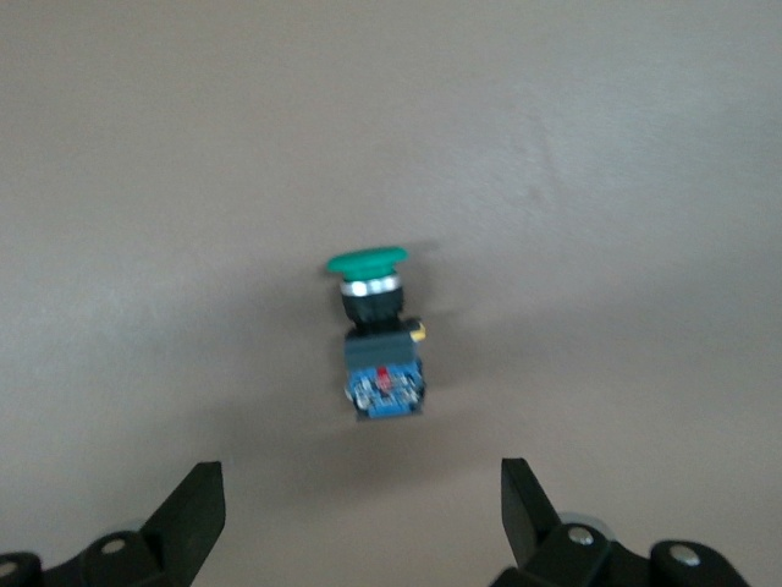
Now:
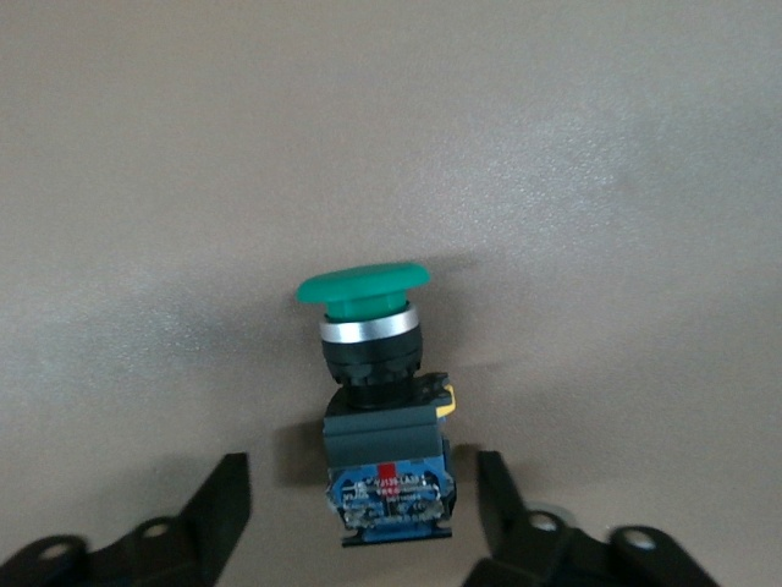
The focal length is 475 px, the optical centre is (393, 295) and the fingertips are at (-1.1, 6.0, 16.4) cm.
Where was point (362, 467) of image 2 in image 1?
[367, 370]
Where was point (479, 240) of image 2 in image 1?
[441, 231]
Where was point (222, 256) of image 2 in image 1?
[273, 244]
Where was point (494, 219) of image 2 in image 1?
[450, 218]
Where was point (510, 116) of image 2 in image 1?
[458, 151]
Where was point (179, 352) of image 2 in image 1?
[246, 307]
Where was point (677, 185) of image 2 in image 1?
[568, 196]
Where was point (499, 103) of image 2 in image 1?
[450, 142]
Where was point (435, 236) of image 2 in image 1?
[412, 229]
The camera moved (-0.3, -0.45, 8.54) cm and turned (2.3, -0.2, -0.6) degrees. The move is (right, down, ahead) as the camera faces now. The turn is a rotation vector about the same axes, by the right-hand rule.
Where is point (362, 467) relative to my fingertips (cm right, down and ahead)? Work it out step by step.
Match in image 1: (367, 370)
Lens distortion: small
Without the rotation = (367, 370) rotated by (-2.3, 0.2, 0.6) degrees = (368, 389)
Parallax in y = 389 − 467 = -78 px
Pixels from centre = 389 − 295 = 94 px
Depth = (focal length × move down − pixels from centre × move ahead) / parallax = (475 × (-0.45) − 94 × 8.54) / (-78) = (-213.75 − 802.76) / (-78) = -1016.51 / (-78) = 13.0 cm
Right of the camera = (x − centre x) × depth / focal length = (362 − 393) × 13.0 / 475 = -0.8 cm
Down from the camera = (y − centre y) × depth / focal length = (467 − 295) × 13.0 / 475 = 4.7 cm
From the fingertips = (right, down, depth) − fingertips = (-0.8, 4.7, 13.0) − (-1.1, 6.0, 16.4) = (0.3, -1.3, -3.4) cm
Between the fingers? maybe
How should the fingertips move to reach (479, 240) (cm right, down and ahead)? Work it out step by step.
Match in image 1: (441, 231)
Lens distortion: small
Without the rotation = (441, 231) rotated by (-2.3, 0.2, 0.6) degrees = (443, 251)
Parallax in x = 443 − 479 = -36 px
Pixels from centre = 443 − 393 = 50 px
Depth = (focal length × move right − pixels from centre × move ahead) / parallax = (475 × (-0.3) − 50 × 8.54) / (-36) = (-142.5 − 427) / (-36) = -569.5 / (-36) = 15.8 cm
Right of the camera = (x − centre x) × depth / focal length = (479 − 393) × 15.8 / 475 = 2.9 cm
Down from the camera = (y − centre y) × depth / focal length = (240 − 295) × 15.8 / 475 = -1.8 cm
From the fingertips = (right, down, depth) − fingertips = (2.9, -1.8, 15.8) − (-1.1, 6.0, 16.4) = (4.0, -7.8, -0.6) cm
Between the fingers? no
